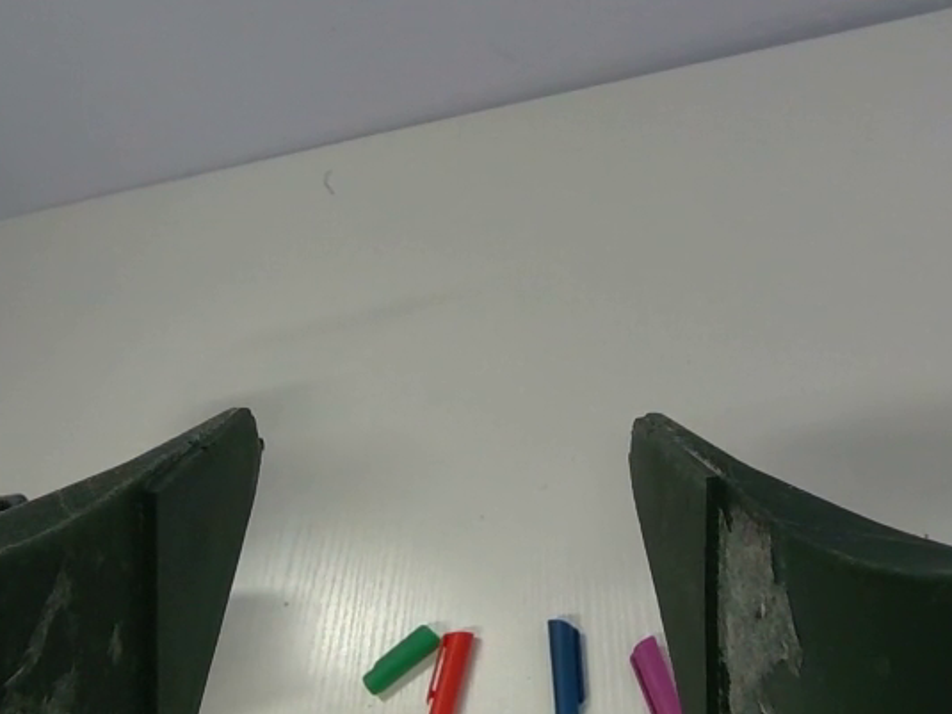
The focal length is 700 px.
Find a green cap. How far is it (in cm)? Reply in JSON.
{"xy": [424, 640], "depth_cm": 34.1}
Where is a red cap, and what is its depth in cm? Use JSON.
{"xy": [451, 666], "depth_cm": 32.9}
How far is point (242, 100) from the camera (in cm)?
62.7
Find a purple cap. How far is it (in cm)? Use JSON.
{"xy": [648, 663], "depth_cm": 30.5}
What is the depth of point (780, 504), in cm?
9.1
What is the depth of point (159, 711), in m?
0.104
